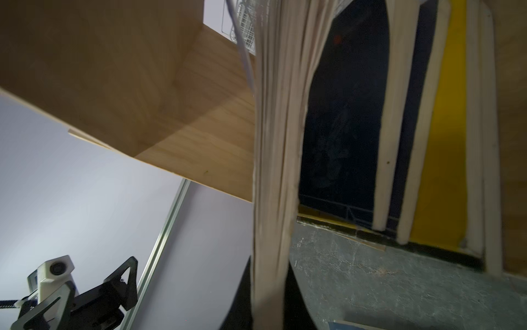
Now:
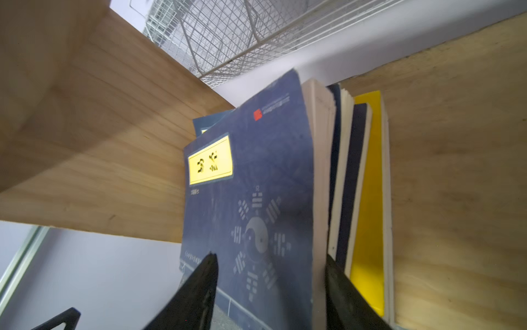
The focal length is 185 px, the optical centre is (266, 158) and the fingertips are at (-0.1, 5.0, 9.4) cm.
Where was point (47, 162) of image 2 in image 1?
[171, 130]
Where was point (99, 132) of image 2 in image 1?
[198, 110]
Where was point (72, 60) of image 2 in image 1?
[182, 62]
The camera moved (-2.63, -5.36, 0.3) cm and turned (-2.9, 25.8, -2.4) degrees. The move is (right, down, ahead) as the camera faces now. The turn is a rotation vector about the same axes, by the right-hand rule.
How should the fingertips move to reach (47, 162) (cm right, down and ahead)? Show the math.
In image 1: (171, 130)
Lens distortion: small
Corrected for the turn = (171, 130) rotated by (2.9, -25.8, 2.4) degrees = (21, 96)
Shift in y = 96 - 162 = -66 px
Pixels from centre = 96 - 158 = -62 px
Depth = (focal length * move down - pixels from centre * move ahead) / shift = (185 * (-5.36) - (-62) * 0.3) / (-66) = (-991.6 - (-18.6)) / (-66) = -973 / (-66) = 14.7 cm
Right of the camera = (x - centre x) * depth / focal length = (47 - 266) * 14.7 / 185 = -17.4 cm
Down from the camera = (y - centre y) * depth / focal length = (162 - 158) * 14.7 / 185 = 0.3 cm
Offset = (right, down, depth) - fingertips = (-17.4, 0.3, 14.7) - (-0.1, 5.0, 9.4) = (-17.3, -4.7, 5.3) cm
Between the fingers? no
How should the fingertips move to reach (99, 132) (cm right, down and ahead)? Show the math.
In image 1: (198, 110)
Lens distortion: small
Corrected for the turn = (198, 110) rotated by (2.9, -25.8, 2.4) degrees = (75, 75)
Shift in y = 75 - 132 = -57 px
Pixels from centre = 75 - 158 = -83 px
Depth = (focal length * move down - pixels from centre * move ahead) / shift = (185 * (-5.36) - (-83) * 0.3) / (-57) = (-991.6 - (-24.9)) / (-57) = -966.7 / (-57) = 17.0 cm
Right of the camera = (x - centre x) * depth / focal length = (99 - 266) * 17.0 / 185 = -15.3 cm
Down from the camera = (y - centre y) * depth / focal length = (132 - 158) * 17.0 / 185 = -2.4 cm
Offset = (right, down, depth) - fingertips = (-15.3, -2.4, 17.0) - (-0.1, 5.0, 9.4) = (-15.2, -7.4, 7.6) cm
Between the fingers? no
